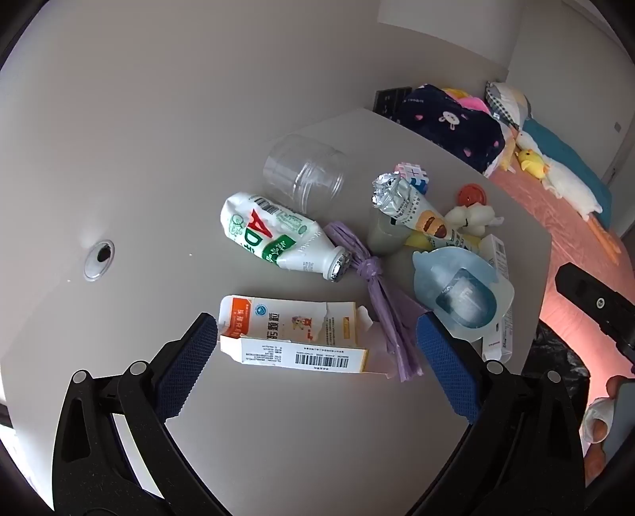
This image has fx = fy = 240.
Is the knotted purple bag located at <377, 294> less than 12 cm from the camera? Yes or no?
No
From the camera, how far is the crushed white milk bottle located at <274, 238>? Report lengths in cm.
23.4 cm
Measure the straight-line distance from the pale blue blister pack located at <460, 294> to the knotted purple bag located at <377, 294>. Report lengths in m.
0.081 m
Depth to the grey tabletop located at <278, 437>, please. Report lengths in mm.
156 mm
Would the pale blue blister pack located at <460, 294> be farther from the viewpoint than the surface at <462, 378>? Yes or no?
Yes
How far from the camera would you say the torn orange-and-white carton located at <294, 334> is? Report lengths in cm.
20.0 cm
